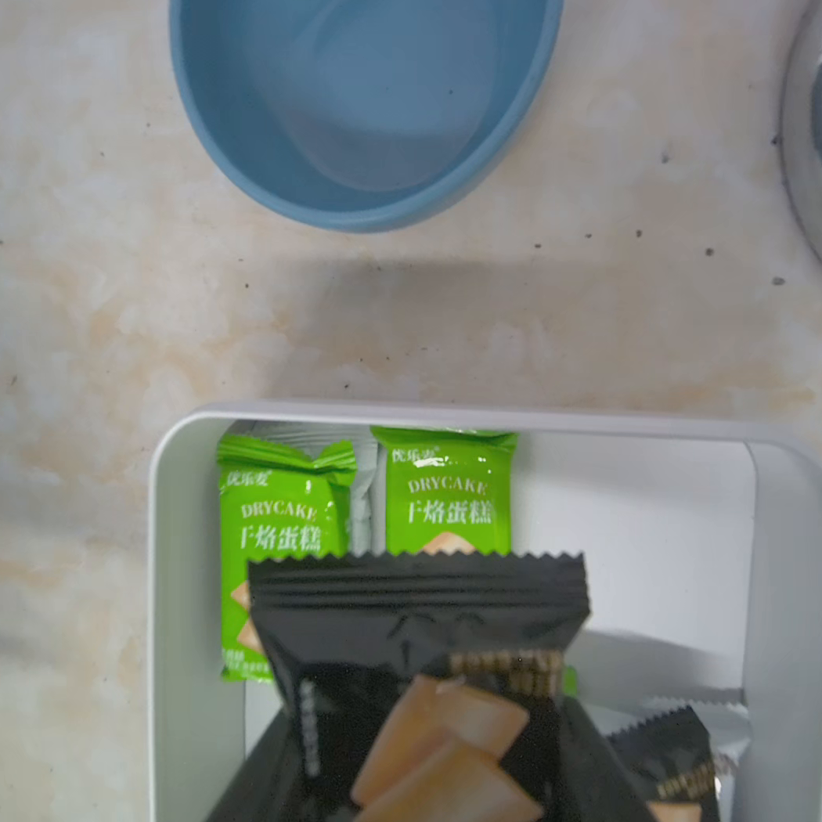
Current distance from fingertips to the blue bowl seen at <366, 29>?
Answer:
7.8 inches.
Say whether the arm needs to shift left or right to align with the storage box seen at <701, 511>.
Answer:
Right.
Looking at the image, is the black packet seen at <664, 753> situated on the gripper's left or right?
Answer:
Right.
Along the line the hand is pointing, how far ahead of the fingertips does the storage box seen at <701, 511> lie?
Answer:
3.2 inches.
Looking at the wrist camera feed, what's the up/down separation between the black packet seen at <664, 753> and the gripper's pointing line?
Answer:
2.7 inches down.
What advance is still needed to bring the fingertips level with the black packet seen at <664, 753>?
Answer:
1.3 inches.
